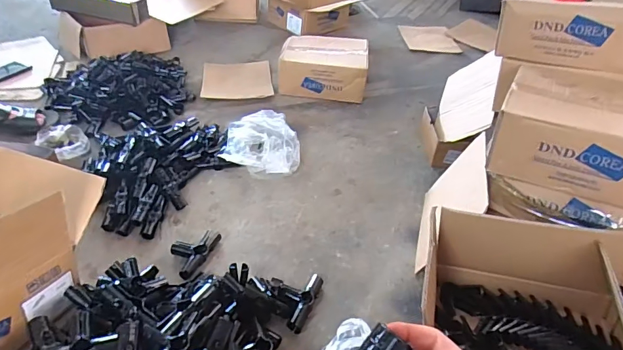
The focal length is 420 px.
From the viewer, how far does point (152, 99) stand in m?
1.447

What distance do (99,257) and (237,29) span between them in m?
1.497

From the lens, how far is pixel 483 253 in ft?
2.640

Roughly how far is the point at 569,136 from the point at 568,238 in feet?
0.613

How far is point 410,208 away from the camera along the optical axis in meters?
1.195

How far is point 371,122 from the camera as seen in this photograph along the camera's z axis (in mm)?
1527

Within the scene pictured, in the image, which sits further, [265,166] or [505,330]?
[265,166]

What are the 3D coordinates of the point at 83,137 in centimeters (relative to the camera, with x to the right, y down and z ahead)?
(-68.9, -11.4, 127.0)

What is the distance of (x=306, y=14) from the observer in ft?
6.825

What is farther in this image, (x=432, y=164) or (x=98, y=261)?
(x=432, y=164)

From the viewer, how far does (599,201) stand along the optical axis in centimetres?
80.8

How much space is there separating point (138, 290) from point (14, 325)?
201mm

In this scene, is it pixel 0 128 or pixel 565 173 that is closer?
pixel 565 173

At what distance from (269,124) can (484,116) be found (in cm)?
65.0

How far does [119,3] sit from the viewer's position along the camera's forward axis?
1.616m

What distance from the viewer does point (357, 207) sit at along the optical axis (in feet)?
3.881

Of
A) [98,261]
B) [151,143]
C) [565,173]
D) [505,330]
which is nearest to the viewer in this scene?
[505,330]

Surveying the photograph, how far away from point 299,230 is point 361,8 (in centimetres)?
191.0

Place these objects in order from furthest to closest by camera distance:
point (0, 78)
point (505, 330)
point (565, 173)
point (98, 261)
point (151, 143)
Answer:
point (0, 78) > point (151, 143) > point (98, 261) > point (565, 173) > point (505, 330)

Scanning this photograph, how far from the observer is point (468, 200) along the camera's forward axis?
928mm

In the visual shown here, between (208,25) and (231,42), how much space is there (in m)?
0.160

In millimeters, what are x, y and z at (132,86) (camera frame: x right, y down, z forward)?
(-615, -303, 1446)

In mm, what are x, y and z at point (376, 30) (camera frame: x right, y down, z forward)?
(368, -816, 2373)
